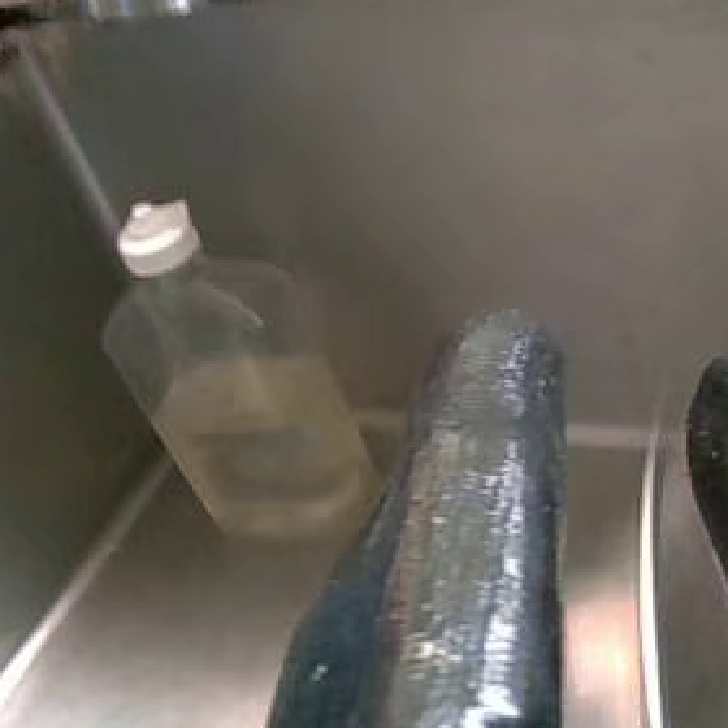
Query: Rotate the picture 90 degrees clockwise: which edge, top or bottom, is the bottle seen at (209, 339) now closer to?
Result: Top
Query: If the photo were mistakenly rotated 180 degrees and then flipped left-to-right, which side of centre would the bottle seen at (209, 339) be on, left or right?
Result: Left
